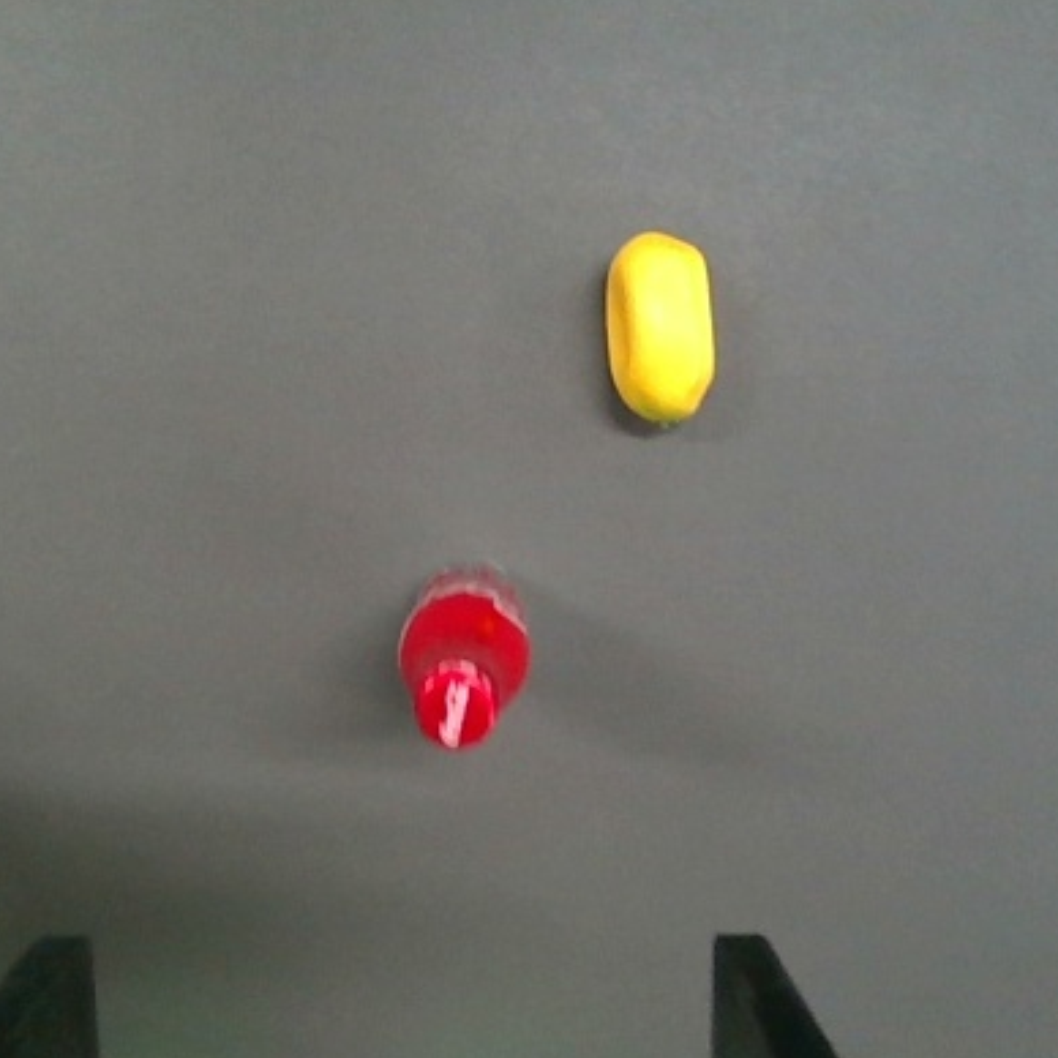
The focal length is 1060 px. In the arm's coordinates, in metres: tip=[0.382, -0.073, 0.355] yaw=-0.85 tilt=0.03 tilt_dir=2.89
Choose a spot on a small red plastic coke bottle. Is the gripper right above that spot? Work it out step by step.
Small red plastic coke bottle: at (464, 636)
Going straight down, the gripper lands at: (442, 679)
Gap right in the image ≈ 0.006 m
Gap up in the image ≈ 0.007 m
Image right, in the arm's axes = (cos(yaw), sin(yaw)) = (cos(-0.85), sin(-0.85)) = (0.660, -0.751)
Image up, in the arm's axes = (-sin(yaw), cos(yaw)) = (0.751, 0.660)
Move = gap right * image right + gap up * image up = 0.006 * (0.660, -0.751) + 0.007 * (0.751, 0.660) = (0.009, 0.000) m
New position = tip + move = (0.382, -0.073) + (0.009, 0.000) = (0.391, -0.073) m
Distance to move = sqrt(0.009^2 + 0.000^2) = 0.009 m
Lined up (within 0.02 m)? 0.009 < 0.02, so yes
